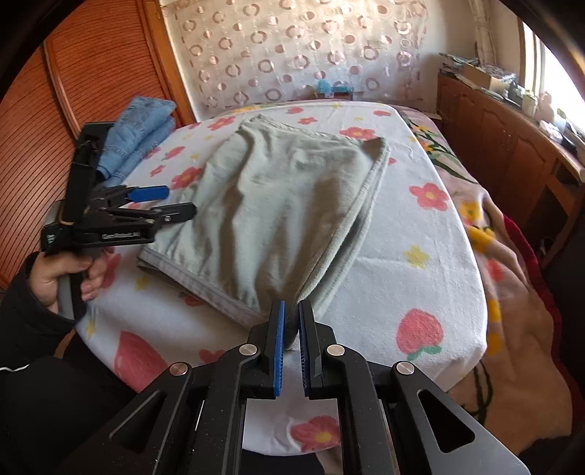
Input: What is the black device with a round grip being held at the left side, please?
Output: A hand-held gimbal or camera stabiliser, it seems.
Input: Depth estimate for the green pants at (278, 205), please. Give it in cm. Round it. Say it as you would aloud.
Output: twenty centimetres
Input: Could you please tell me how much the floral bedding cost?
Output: I'm afraid the photo can't tell me what the bedding cost.
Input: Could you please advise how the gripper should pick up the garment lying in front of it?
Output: Please pinch a fold of the fabric gently between the jaws and lift slowly so that it doesn't snag or drag the bedding.
